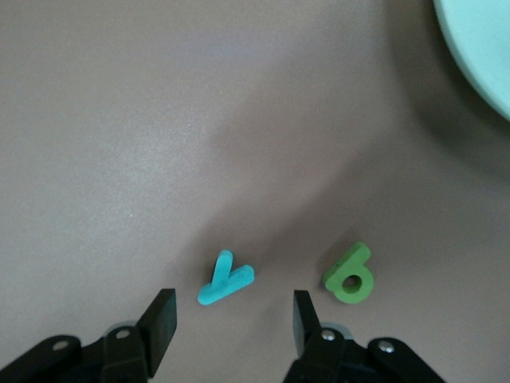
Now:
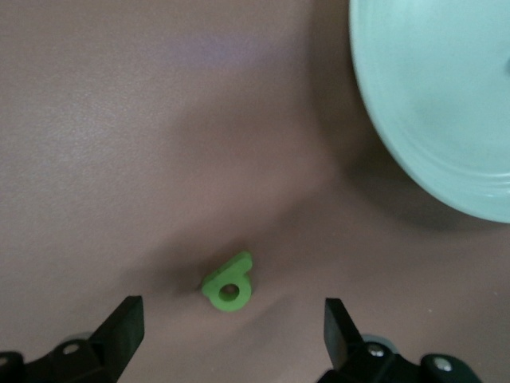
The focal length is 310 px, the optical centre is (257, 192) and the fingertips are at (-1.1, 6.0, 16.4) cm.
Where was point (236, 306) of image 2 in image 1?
[360, 297]
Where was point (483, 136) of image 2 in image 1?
out of view
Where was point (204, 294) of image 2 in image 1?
[327, 289]
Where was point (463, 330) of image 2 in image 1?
out of view
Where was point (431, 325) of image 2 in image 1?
out of view
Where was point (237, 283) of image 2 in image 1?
[359, 274]
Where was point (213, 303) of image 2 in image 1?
[338, 297]
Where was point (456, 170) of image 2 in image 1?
out of view
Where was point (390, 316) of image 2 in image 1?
out of view
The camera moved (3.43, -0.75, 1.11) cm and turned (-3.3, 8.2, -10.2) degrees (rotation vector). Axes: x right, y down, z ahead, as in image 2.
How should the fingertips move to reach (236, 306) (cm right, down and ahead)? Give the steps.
Same point in image 1: (360, 297)
Lens distortion: small
With the camera's turn undone = (360, 297) rotated by (3.3, -8.2, 10.2) degrees = (294, 286)
Shift in x = 294 - 236 = 58 px
Pixels from centre = 294 - 257 = 37 px
Depth = (focal length * move right - pixels from centre * move ahead) / shift = (310 * 3.43 - 37 * 1.11) / 58 = (1063.3 - 41.07) / 58 = 1022.23 / 58 = 17.6 cm
Right of the camera = (x - centre x) * depth / focal length = (236 - 257) * 17.6 / 310 = -1.2 cm
Down from the camera = (y - centre y) * depth / focal length = (306 - 192) * 17.6 / 310 = 6.5 cm
Offset = (right, down, depth) - fingertips = (-1.2, 6.5, 17.6) - (-1.1, 6.0, 16.4) = (-0.1, 0.5, 1.2) cm
Between the fingers? maybe
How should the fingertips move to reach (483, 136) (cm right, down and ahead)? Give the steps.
Same point in image 1: out of view, so can't triangulate
Depth ≈ 16.1 cm
Right of the camera ≈ 11.9 cm
Down from the camera ≈ -3.0 cm
Offset = (right, down, depth) - fingertips = (11.9, -3.0, 16.1) - (-1.1, 6.0, 16.4) = (13.0, -9.0, -0.3) cm
Between the fingers? no
